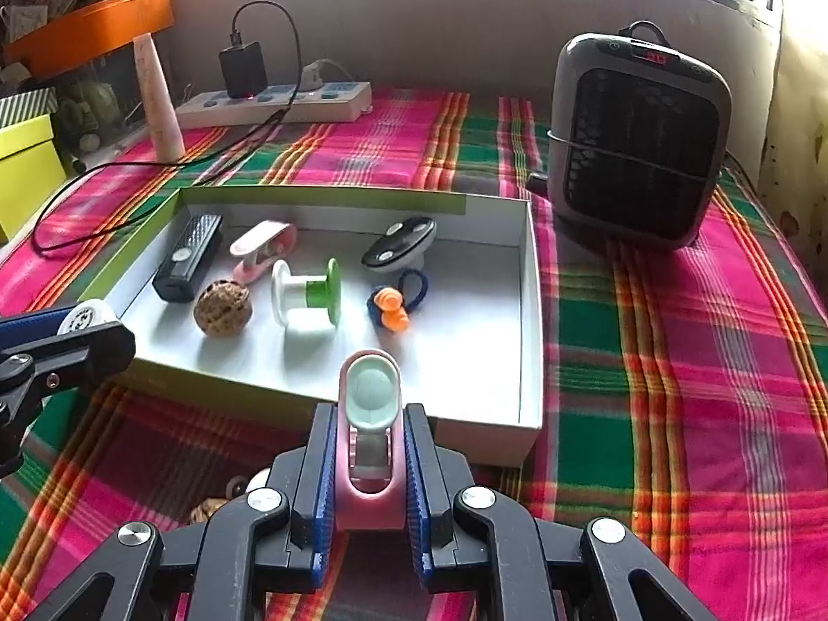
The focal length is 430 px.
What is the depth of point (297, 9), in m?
0.494
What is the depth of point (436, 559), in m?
0.067
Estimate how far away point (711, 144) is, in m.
0.174
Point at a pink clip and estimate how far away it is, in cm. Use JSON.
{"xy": [369, 402], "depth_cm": 11.1}
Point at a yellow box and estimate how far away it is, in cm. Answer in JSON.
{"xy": [19, 168], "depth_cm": 35.9}
